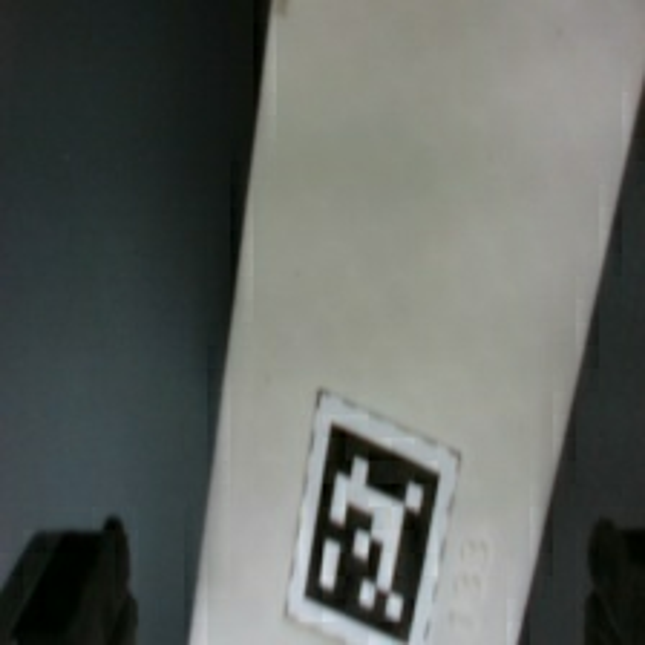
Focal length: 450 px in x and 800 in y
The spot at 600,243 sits 77 millimeters from the camera.
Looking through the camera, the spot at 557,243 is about 77 millimeters away.
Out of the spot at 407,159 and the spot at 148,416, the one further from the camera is the spot at 148,416.
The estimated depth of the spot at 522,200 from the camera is 77 millimeters.
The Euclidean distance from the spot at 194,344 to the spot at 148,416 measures 16 millimeters.
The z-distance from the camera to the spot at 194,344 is 112 millimeters.
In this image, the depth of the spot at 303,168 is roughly 77 millimeters.
